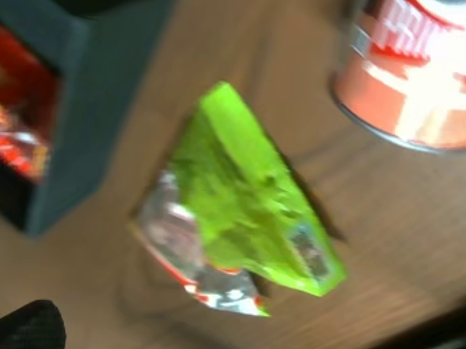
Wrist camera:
- width of the green packet in scene (inches): 2.5
- physical length of the green packet (inches): 4.8
